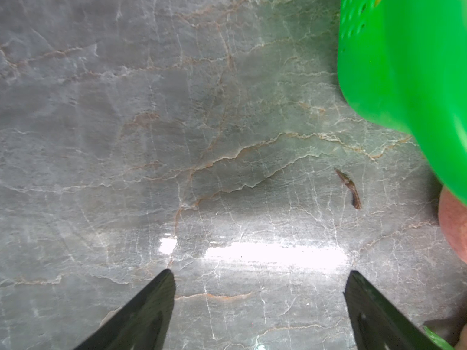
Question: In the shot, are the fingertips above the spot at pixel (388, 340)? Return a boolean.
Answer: true

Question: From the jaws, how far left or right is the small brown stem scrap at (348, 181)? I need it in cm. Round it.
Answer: right 6 cm

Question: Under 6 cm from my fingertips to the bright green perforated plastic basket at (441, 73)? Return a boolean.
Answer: false

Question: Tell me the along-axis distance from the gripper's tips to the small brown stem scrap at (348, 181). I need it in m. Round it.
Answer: 0.06 m

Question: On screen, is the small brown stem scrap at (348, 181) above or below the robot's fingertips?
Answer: above

